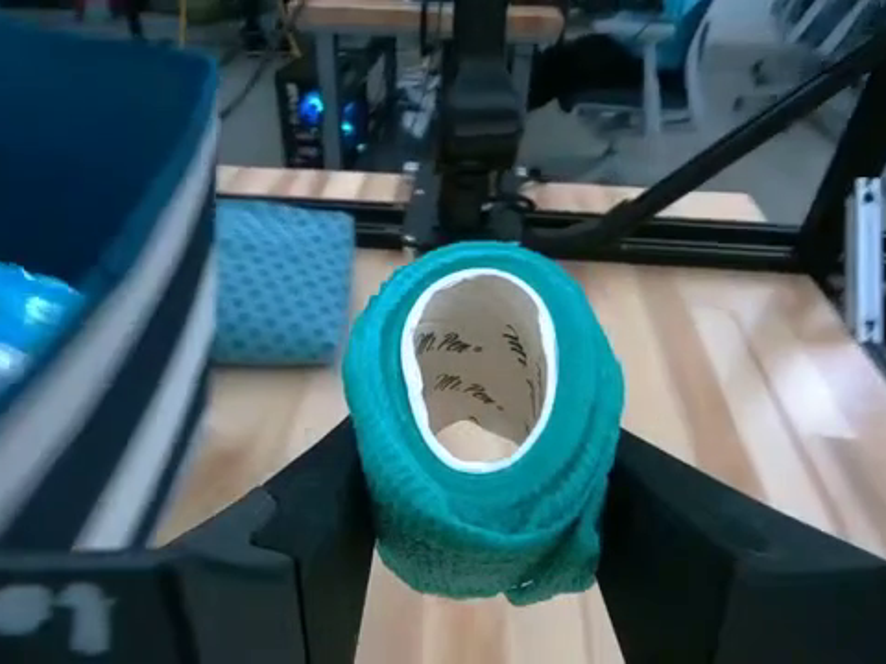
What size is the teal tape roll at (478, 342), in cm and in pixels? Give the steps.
True size ≈ 5.6 cm
Edges: (453, 245), (530, 602)
Apparent size = sqrt((530 - 453)^2 + (602 - 245)^2) = 365 px
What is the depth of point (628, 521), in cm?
8.4
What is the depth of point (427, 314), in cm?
9.3
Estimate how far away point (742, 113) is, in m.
3.55
